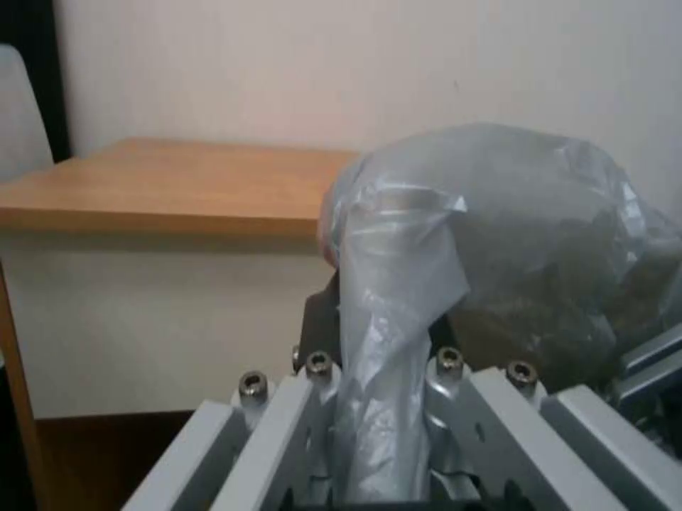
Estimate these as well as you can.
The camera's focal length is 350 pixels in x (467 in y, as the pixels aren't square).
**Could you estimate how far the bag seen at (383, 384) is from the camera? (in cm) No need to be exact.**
Maybe 10 centimeters.

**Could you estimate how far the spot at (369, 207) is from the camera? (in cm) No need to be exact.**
Maybe 12 centimeters.

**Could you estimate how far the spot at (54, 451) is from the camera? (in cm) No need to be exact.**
Maybe 36 centimeters.

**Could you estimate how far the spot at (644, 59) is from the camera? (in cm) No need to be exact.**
Maybe 71 centimeters.

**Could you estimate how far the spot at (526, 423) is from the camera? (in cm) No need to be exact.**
Maybe 8 centimeters.

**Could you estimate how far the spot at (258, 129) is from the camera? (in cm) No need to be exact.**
Maybe 61 centimeters.

